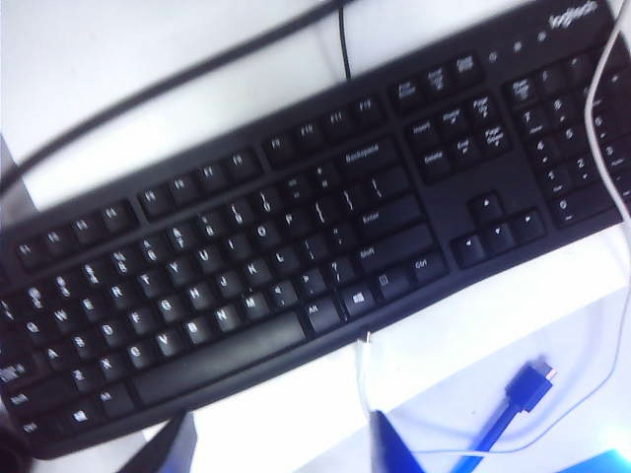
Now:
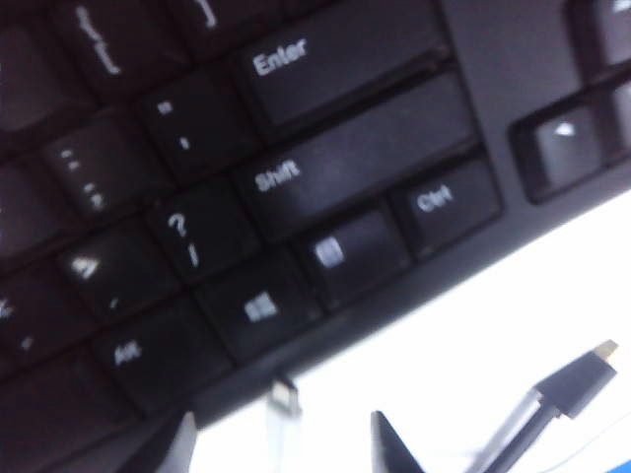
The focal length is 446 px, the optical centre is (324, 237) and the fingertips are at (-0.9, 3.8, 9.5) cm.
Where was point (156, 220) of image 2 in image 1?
[329, 265]
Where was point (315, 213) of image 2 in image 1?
[379, 265]
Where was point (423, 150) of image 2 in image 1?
[417, 247]
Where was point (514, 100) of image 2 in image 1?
[450, 232]
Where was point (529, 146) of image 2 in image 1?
[457, 248]
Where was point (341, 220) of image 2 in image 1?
[388, 268]
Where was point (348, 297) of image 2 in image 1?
[390, 298]
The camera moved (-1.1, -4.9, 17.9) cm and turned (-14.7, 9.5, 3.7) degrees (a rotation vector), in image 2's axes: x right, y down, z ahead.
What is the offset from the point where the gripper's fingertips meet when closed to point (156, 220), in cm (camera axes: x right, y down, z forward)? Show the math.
Same point in image 1: (329, 265)
Lens distortion: small
Corrected for the turn = (329, 265) rotated by (14.7, -9.5, -3.7) degrees = (252, 151)
Disparity in x = 252 - 156 = 96 px
Pixels from centre = 252 - 324 = -72 px
Depth = (focal length * move right - pixels from centre * move ahead) / disparity = (446 * (-1.1) - (-72) * 17.9) / 96 = (-490.6 - (-1288.8)) / 96 = 798.2 / 96 = 8.3 cm
Right of the camera = (x - centre x) * depth / focal length = (156 - 324) * 8.3 / 446 = -3.1 cm
Down from the camera = (y - centre y) * depth / focal length = (220 - 237) * 8.3 / 446 = -0.3 cm
From the fingertips = (right, down, depth) - fingertips = (-3.1, -0.3, 8.3) - (-0.9, 3.8, 9.5) = (-2.2, -4.1, -1.2) cm
Between the fingers? no
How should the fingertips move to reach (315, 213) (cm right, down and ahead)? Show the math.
Same point in image 1: (379, 265)
Lens distortion: small
Corrected for the turn = (379, 265) rotated by (14.7, -9.5, -3.7) degrees = (303, 148)
Disparity in y = 148 - 213 = -65 px
Pixels from centre = 148 - 237 = -89 px
Depth = (focal length * move down - pixels from centre * move ahead) / disparity = (446 * (-4.9) - (-89) * 17.9) / (-65) = (-2185.4 - (-1593.1)) / (-65) = -592.3 / (-65) = 9.1 cm
Right of the camera = (x - centre x) * depth / focal length = (315 - 324) * 9.1 / 446 = -0.2 cm
Down from the camera = (y - centre y) * depth / focal length = (213 - 237) * 9.1 / 446 = -0.5 cm
From the fingertips = (right, down, depth) - fingertips = (-0.2, -0.5, 9.1) - (-0.9, 3.8, 9.5) = (0.7, -4.3, -0.4) cm
Between the fingers? no
